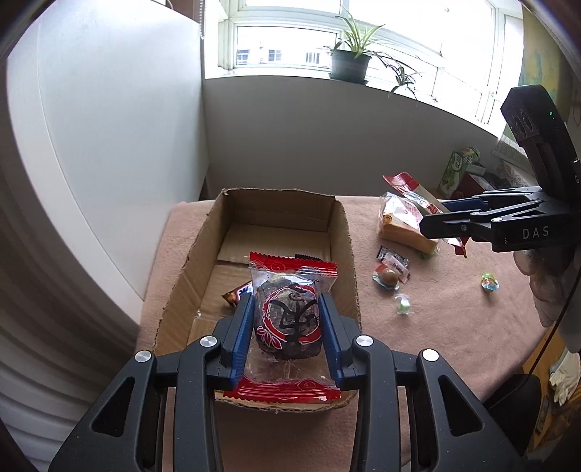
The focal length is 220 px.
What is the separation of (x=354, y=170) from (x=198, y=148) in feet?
1.989

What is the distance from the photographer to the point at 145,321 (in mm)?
221

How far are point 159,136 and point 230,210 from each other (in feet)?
0.626

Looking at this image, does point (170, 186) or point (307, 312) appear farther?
point (170, 186)

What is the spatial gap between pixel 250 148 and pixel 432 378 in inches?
31.43

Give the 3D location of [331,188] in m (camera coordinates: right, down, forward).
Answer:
(0.190, -0.222, 0.906)

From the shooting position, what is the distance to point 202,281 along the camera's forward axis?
0.248 m

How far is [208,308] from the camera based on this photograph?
0.238 metres

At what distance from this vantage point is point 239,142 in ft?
2.340

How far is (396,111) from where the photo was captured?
0.677 meters

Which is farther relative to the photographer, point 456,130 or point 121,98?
point 456,130

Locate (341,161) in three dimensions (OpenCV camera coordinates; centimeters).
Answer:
(21.7, -31.4, 81.8)

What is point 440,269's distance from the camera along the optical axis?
30.1 centimetres

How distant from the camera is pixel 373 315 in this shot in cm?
24.4

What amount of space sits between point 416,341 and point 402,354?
7.92 inches

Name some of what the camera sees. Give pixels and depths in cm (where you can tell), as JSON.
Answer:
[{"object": "cardboard box", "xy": [349, 232]}, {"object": "pink-clothed table", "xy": [454, 327], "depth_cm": 22.7}]

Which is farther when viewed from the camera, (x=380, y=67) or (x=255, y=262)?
(x=380, y=67)

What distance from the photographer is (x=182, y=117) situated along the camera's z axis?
16.46 inches
